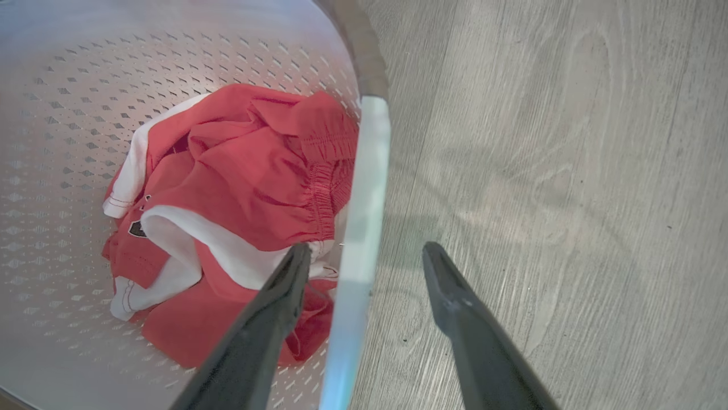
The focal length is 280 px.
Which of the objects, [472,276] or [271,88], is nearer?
[271,88]

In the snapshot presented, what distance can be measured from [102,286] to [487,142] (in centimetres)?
33.8

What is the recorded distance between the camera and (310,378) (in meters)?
0.19

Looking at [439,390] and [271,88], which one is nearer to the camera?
[271,88]

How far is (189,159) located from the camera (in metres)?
0.20

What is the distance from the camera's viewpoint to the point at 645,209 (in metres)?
0.21

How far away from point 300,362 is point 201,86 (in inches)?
8.44

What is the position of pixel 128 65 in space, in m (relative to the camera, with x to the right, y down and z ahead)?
(-0.158, -0.095, 0.184)

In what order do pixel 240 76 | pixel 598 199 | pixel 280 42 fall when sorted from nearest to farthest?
pixel 280 42 < pixel 240 76 < pixel 598 199

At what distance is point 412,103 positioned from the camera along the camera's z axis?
0.24 m

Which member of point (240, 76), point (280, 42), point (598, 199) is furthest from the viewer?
point (598, 199)

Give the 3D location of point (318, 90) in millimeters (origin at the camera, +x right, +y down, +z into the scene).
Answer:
(-27, -72, 177)

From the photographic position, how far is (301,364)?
0.643ft

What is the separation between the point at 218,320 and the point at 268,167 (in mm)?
113

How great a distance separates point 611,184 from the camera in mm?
212

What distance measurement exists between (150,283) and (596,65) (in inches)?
15.33

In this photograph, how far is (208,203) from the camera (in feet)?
0.58

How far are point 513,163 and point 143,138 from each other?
0.29 metres

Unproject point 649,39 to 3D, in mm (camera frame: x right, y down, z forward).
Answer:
(231, -132, 207)

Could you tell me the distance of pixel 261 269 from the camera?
17.4 centimetres

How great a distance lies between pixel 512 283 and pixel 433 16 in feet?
0.78

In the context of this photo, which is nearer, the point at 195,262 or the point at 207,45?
the point at 207,45

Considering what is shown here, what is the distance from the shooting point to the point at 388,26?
0.25 m
